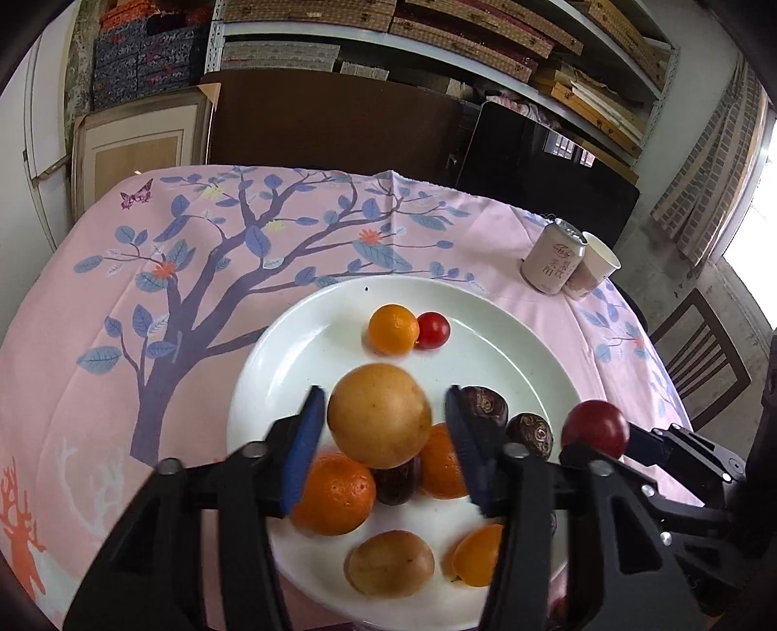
### A gripper starting at the camera moves straight at a fixed speed. Which of the pale round fruit at (379, 412) or the paper cup takes more time to reach?
the paper cup

### After swapping the positions of the paper cup and the pale round fruit at (379, 412) in an editor, which side of the pale round fruit at (379, 412) is the paper cup on, right or left?
left

### Is the left half of the image free of the paper cup?
yes

### Someone says the pale round fruit at (379, 412) is nearer to the camera than the paper cup. Are they right?
yes

